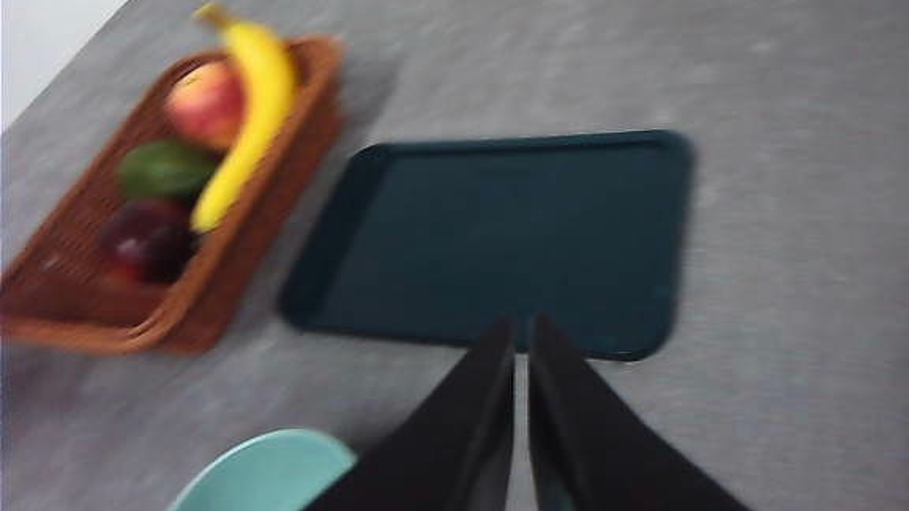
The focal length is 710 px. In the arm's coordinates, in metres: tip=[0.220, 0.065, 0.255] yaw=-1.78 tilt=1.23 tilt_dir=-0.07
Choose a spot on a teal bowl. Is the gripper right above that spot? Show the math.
Teal bowl: pixel (254, 488)
Where the gripper would land: below the image
Gap right in the image ~ -0.215 m
Gap up in the image ~ 0.086 m
Image right, in the arm's axes = (cos(yaw), sin(yaw)) = (cos(-1.78), sin(-1.78)) = (-0.208, -0.978)
Image up, in the arm's axes = (-sin(yaw), cos(yaw)) = (0.978, -0.208)
Move = gap right * image right + gap up * image up = -0.215 * (-0.208, -0.978) + 0.086 * (0.978, -0.208) = (0.129, 0.192) m
Target = tip + move = (0.220, 0.065) + (0.129, 0.192) = (0.349, 0.257) m
Length of the move = sqrt(0.129**2 + 0.192**2) = 0.231 m
Lined up (within 0.02 m)? 0.231 >= 0.02, so no
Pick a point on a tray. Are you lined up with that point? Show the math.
Tray: pixel (439, 238)
Where the gripper would land: below the image
Gap right in the image ~ -0.138 m
Gap up in the image ~ 0.247 m
Image right, in the arm's axes = (cos(yaw), sin(yaw)) = (cos(-1.78), sin(-1.78)) = (-0.208, -0.978)
Image up, in the arm's axes = (-sin(yaw), cos(yaw)) = (0.978, -0.208)
Move = gap right * image right + gap up * image up = -0.138 * (-0.208, -0.978) + 0.247 * (0.978, -0.208) = (0.270, 0.084) m
Target = tip + move = (0.220, 0.065) + (0.270, 0.084) = (0.490, 0.149) m
Length of the move = sqrt(0.270**2 + 0.084**2) = 0.283 m
Lined up (within 0.02 m)? 0.283 >= 0.02, so no
